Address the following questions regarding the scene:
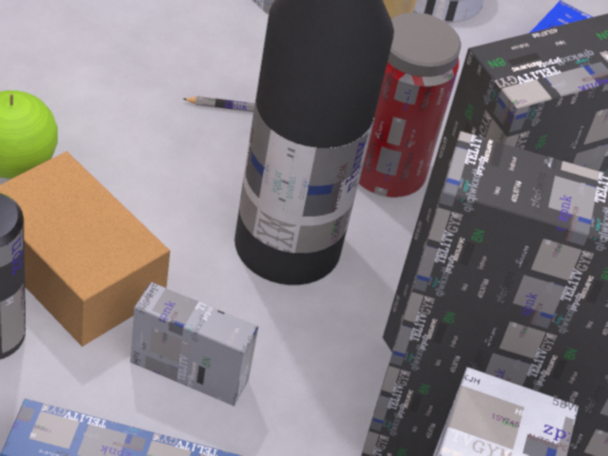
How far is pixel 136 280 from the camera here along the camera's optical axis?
1.03 metres

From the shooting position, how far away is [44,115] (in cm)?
111.2

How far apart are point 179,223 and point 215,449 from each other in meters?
0.24

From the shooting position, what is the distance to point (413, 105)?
1099mm

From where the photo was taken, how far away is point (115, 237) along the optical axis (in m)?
1.04

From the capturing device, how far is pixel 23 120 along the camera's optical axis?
1.10 meters

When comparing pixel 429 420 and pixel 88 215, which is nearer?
pixel 429 420

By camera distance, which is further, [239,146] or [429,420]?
[239,146]

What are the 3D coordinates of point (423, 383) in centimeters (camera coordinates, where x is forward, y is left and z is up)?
(91.6, -7.8, -10.2)

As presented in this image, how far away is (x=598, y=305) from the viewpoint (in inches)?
32.30

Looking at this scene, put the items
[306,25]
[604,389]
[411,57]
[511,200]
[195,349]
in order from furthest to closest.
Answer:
1. [411,57]
2. [195,349]
3. [306,25]
4. [604,389]
5. [511,200]

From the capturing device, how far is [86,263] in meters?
1.02

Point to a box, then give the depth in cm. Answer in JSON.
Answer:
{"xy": [193, 343], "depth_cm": 98.9}

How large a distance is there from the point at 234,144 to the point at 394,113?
0.16 meters

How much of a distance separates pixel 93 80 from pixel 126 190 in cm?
13.4

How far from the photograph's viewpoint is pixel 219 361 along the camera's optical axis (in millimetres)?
991

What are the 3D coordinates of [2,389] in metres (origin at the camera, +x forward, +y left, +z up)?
(1.006, 0.217, -0.116)

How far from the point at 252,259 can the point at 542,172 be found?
1.137 feet
